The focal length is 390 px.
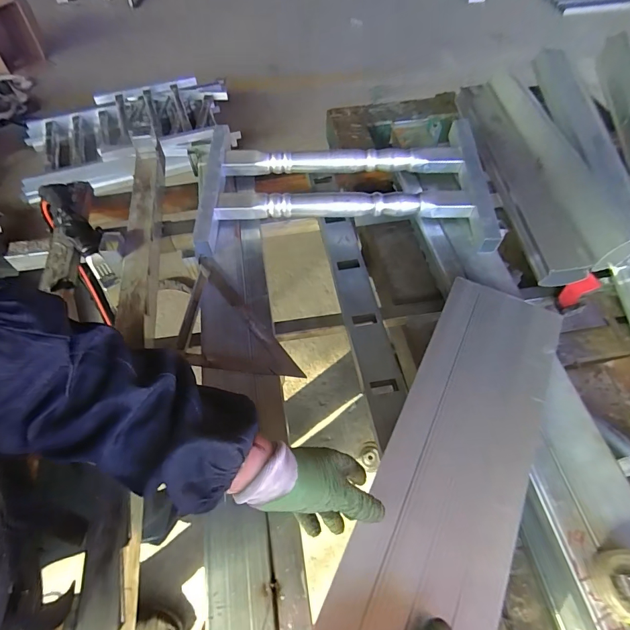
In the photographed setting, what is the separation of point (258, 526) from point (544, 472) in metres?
0.368

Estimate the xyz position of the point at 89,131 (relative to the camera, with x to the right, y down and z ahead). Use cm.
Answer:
(-119.4, -97.0, 199.3)

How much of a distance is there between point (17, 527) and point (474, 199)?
0.798m

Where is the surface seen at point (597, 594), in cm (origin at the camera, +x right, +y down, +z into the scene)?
(31.2, 30.9, 44.2)

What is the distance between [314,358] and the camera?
1459 mm

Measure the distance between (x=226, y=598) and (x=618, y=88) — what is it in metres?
1.233

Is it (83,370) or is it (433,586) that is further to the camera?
(433,586)

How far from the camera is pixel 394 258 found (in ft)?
2.628

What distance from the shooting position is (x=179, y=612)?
1072 mm

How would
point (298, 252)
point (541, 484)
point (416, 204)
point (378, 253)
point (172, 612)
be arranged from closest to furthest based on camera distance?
point (541, 484) → point (416, 204) → point (378, 253) → point (172, 612) → point (298, 252)

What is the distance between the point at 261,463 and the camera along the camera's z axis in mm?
382

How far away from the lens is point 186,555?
1164 mm

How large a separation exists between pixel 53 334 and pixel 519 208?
33.45 inches

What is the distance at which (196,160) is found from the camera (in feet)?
2.783

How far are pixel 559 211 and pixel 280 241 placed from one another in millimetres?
1111

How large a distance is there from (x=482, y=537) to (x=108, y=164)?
2.013 meters

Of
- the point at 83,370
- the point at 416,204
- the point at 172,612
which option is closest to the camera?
the point at 83,370

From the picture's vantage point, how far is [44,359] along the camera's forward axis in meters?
0.297

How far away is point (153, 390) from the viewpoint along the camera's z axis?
0.352 metres

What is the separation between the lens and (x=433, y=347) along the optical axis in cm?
55.5

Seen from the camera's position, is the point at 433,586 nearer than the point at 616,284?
Yes

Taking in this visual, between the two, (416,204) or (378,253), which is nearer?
(416,204)

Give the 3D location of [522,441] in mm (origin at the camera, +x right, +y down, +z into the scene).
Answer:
(257, 156, 490)
